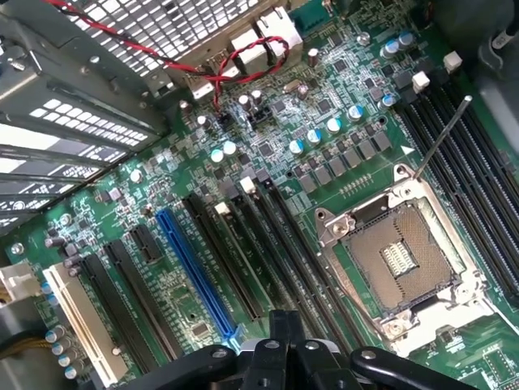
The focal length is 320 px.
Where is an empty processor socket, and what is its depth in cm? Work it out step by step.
Location: (401, 259)
Edge pixels: (382, 216), (425, 298)
Apparent size = √((425 − 382)² + (298 − 216)²) = 93 px
Physical size ≈ 5.7 cm
Distance from the camera = focal length × physical size / apparent size = 320 × 5.7 / 93 = 19.6 cm
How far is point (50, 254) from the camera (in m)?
0.220
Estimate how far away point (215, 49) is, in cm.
18.4
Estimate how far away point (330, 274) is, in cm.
20.3
